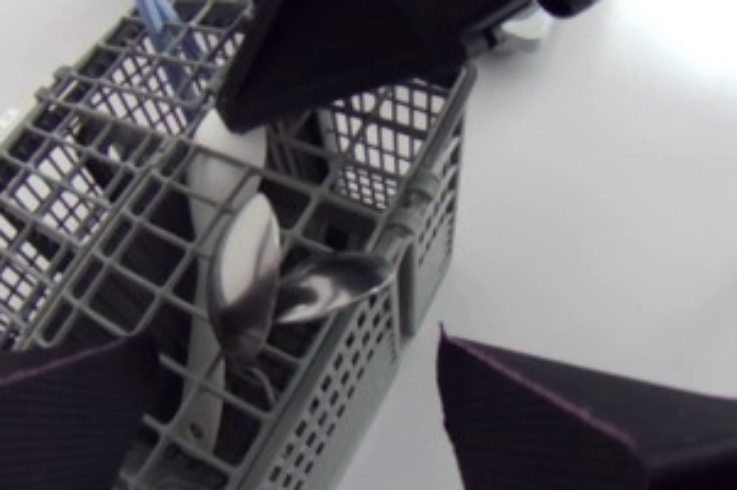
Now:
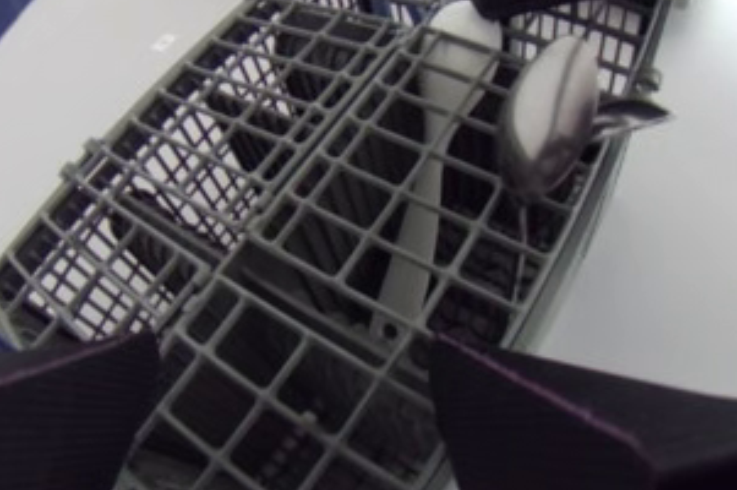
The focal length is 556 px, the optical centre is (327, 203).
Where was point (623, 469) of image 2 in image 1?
on the gripper
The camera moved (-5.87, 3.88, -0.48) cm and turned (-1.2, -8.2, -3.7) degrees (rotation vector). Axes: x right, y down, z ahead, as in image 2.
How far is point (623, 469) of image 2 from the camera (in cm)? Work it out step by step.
Match in image 1: it moves with the camera, so can't triangulate
Estimated depth ≈ 4.3 cm
